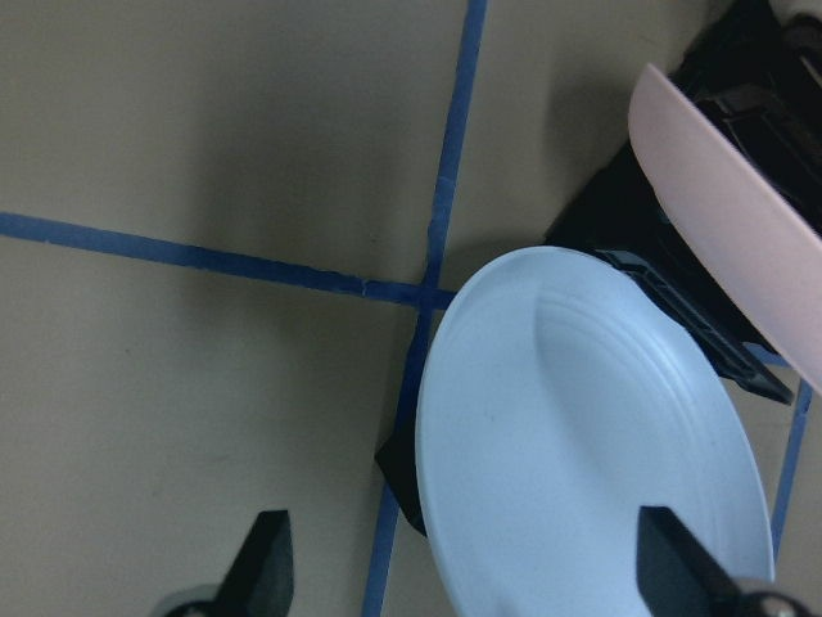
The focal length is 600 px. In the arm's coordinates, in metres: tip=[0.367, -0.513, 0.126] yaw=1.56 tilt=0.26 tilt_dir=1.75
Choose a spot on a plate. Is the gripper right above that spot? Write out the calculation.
Plate: at (574, 410)
Going straight down, the gripper lands at: (419, 472)
Gap right in the picture ≈ 0.091 m
Gap up in the picture ≈ 0.001 m
Picture right, in the arm's axes = (cos(yaw), sin(yaw)) = (cos(1.56), sin(1.56)) = (0.011, 1.000)
Picture up, in the arm's axes = (-sin(yaw), cos(yaw)) = (-1.000, 0.011)
Move = gap right * picture right + gap up * picture up = 0.091 * (0.011, 1.000) + 0.001 * (-1.000, 0.011) = (0.000, 0.091) m
Goal = tip + move = (0.367, -0.513) + (0.000, 0.091) = (0.367, -0.422) m
Distance to move = sqrt(0.000^2 + 0.091^2) = 0.091 m
Lined up (within 0.02 m)? 0.091 >= 0.02, so no
